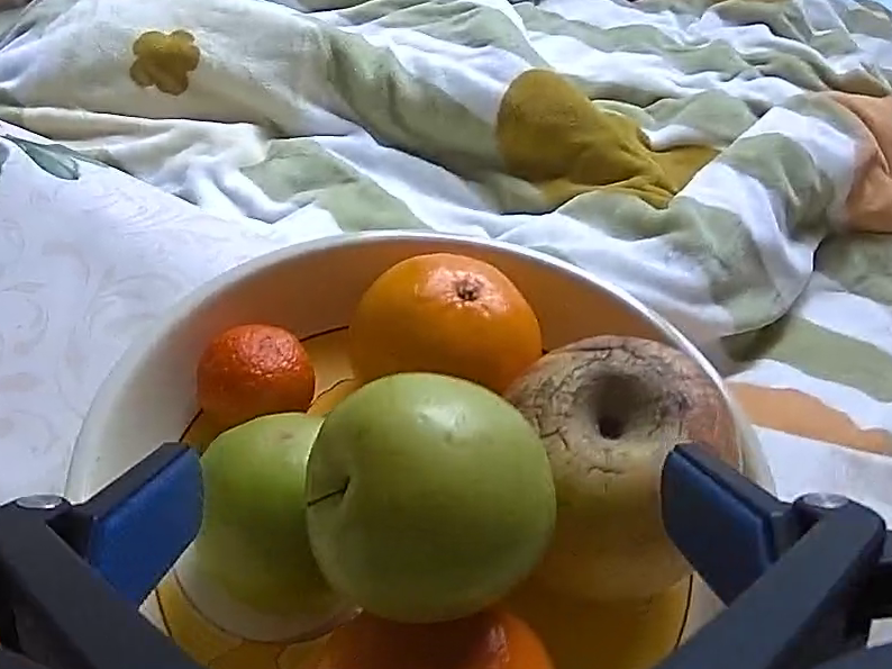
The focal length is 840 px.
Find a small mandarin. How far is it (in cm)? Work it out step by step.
Position in the image: (254, 371)
Endpoints: (196, 386), (309, 359)
Size in the image = √((309 - 196)² + (386 - 359)²) = 116 px
Physical size ≈ 3.5 cm
Depth = focal length × physical size / size in the image = 840 × 3.5 / 116 = 25.3 cm
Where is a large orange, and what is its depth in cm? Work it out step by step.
Position in the image: (446, 307)
Endpoints: (353, 313), (540, 328)
Size in the image = √((540 - 353)² + (328 - 313)²) = 188 px
Physical size ≈ 5.6 cm
Depth = focal length × physical size / size in the image = 840 × 5.6 / 188 = 25.0 cm
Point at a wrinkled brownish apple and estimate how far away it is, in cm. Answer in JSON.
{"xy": [611, 431], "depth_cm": 20.6}
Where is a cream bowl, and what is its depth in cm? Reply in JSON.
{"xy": [123, 419], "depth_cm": 22.7}
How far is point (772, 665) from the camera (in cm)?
6.1
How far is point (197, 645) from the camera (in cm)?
20.3
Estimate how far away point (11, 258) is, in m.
0.306
